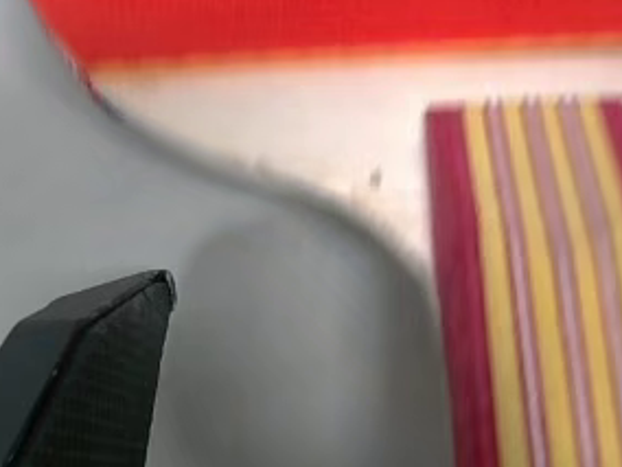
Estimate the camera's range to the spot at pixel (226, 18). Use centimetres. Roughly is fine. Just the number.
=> 11
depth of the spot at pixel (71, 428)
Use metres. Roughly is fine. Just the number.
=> 0.07
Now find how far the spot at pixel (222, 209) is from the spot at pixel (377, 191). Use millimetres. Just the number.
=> 30
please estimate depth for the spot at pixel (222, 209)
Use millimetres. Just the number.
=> 124
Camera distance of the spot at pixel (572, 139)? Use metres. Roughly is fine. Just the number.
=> 0.10
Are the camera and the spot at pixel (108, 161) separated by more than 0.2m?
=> nope
